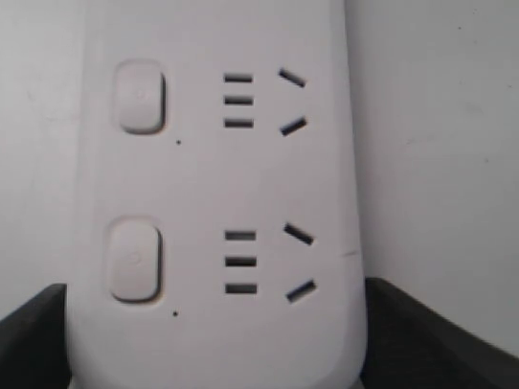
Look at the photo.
Q: For this frame, decide whether the end effector is aligned with the strip located at (213, 192) to within 0.05 m. Write 1 for yes and 0 for no.
A: 1
